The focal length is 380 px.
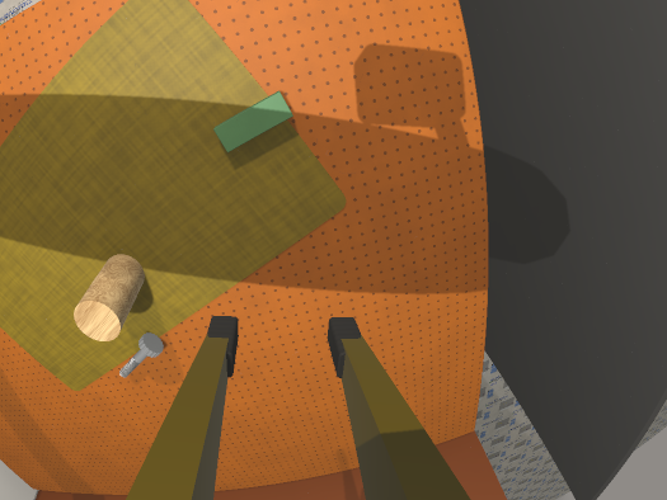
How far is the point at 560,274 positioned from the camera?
0.454m

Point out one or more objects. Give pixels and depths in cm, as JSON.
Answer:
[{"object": "bolt", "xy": [146, 349], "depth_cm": 38.2}, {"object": "cylinder", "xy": [109, 298], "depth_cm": 29.2}, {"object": "block", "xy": [253, 121], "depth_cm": 30.6}]

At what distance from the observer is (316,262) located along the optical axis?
1.306ft

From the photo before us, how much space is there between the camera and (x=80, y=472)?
535 millimetres

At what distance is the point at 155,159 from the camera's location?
1.044ft

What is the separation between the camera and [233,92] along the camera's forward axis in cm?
30.5

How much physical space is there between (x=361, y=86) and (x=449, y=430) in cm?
56.2

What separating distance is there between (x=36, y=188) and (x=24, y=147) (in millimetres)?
45

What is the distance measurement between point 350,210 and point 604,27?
312mm

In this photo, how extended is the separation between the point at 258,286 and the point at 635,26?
0.444 m

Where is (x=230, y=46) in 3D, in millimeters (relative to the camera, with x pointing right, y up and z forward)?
(-84, 175, 287)

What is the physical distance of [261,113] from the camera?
0.305m

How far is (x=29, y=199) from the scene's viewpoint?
306 millimetres

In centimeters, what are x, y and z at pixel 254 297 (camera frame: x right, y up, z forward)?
(-8.4, -5.2, 40.5)

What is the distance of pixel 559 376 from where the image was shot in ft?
1.619
